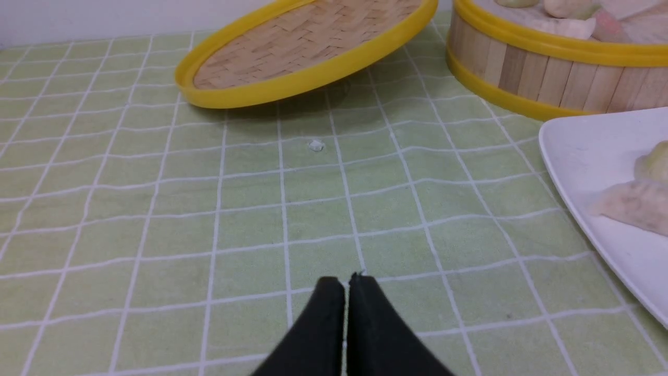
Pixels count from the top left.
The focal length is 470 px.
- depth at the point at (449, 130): 41 centimetres
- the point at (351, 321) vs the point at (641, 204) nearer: The point at (351, 321)
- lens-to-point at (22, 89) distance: 49 centimetres
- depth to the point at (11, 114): 45 centimetres
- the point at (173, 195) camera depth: 36 centimetres
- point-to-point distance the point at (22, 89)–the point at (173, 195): 26 centimetres
